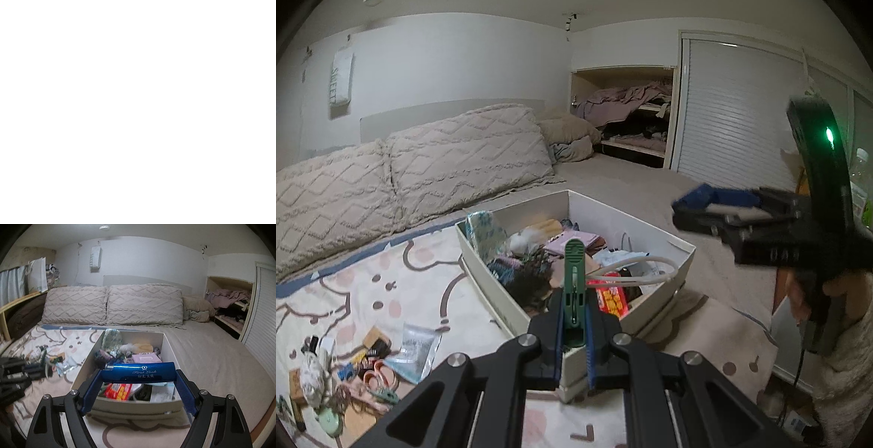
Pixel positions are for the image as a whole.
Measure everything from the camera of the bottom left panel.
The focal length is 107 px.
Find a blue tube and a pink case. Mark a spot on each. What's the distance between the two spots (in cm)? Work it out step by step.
Blue tube: at (140, 372), depth ~ 10.5 cm
Pink case: at (146, 358), depth ~ 38.0 cm
Difference in the image plane ~ 3.9 cm
Depth difference = 38.0 - 10.5 = 27.5 cm
Total distance = sqrt(difference in the image plane**2 + depth difference**2) = sqrt(3.9**2 + 27.5**2) = 27.8 cm
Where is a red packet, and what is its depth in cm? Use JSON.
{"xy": [119, 391], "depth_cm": 23.9}
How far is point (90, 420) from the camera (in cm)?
20.8
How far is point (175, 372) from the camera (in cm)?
10.4
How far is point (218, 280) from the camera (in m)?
0.959
